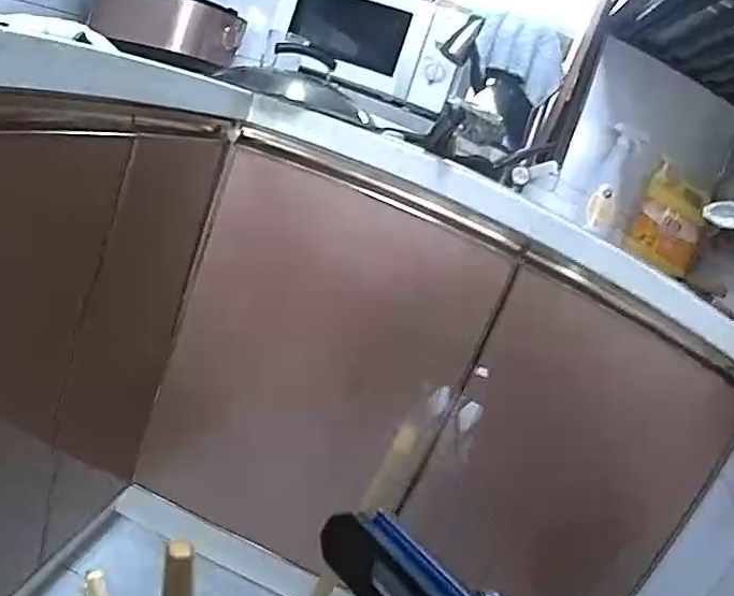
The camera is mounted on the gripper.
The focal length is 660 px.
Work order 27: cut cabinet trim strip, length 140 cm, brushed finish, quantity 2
From this vantage point, how far off is pixel (512,511), in inches? Answer: 40 in
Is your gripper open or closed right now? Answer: Can't tell from this view
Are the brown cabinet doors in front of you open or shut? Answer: Shut
Measured from the camera, is pixel (241,230) farther than the spot at (180,593)? Answer: yes
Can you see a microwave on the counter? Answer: Yes, there is a white microwave at the back of the counter.
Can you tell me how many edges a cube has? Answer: A cube has 12 edges.
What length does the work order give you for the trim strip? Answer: 140 cm
What's the distance between the spot at (180,593) and pixel (159,55), in inches? Answer: 50 in
